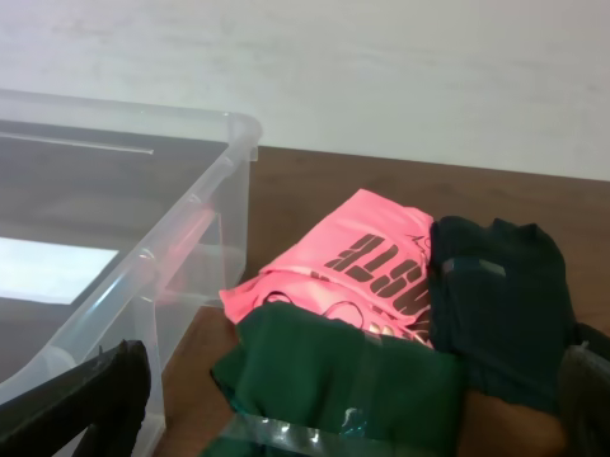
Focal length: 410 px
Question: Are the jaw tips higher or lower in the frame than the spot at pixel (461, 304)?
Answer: In the frame, the jaw tips appear lower than the spot at pixel (461, 304).

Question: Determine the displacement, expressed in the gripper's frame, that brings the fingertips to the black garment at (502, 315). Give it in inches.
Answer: You'd move 4.3 inches right, 4.6 inches down and 7.1 inches forward.

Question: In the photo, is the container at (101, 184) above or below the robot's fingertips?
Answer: In the photo, the container at (101, 184) is above the robot's fingertips.

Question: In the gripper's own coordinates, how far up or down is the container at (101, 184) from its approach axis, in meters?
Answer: The up/down move of the end effector in its own frame that lines it up with the container at (101, 184) is 0.059 meters down.

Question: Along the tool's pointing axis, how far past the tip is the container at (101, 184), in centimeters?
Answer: Approximately 31.2 centimeters.

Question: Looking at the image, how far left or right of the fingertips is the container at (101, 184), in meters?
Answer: Approximately 0.252 meters left.

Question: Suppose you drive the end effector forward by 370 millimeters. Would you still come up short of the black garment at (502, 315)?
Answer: No.

